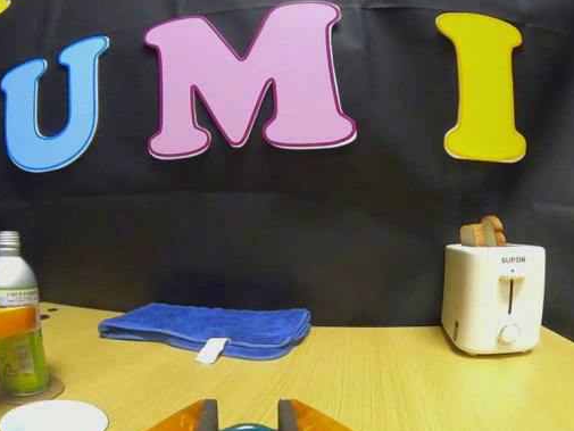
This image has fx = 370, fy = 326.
Could you estimate how far point (192, 124) is from the camera? 63.3 cm
Is it point (80, 61) or point (427, 141) that's farther from the camera? point (80, 61)
So is point (43, 191) further from the camera than 100 cm, would you say? Write 1 for yes and 0 for no. 0
How far away from the viewer does point (287, 119) sit? 59.9 cm
How far is point (75, 124) from me, looking through this camera? 66.9 cm
Depth reading at point (432, 63)? 53.1 cm
Estimate how far point (432, 63) lies from point (192, 124) in the physical scene. 44.1 cm
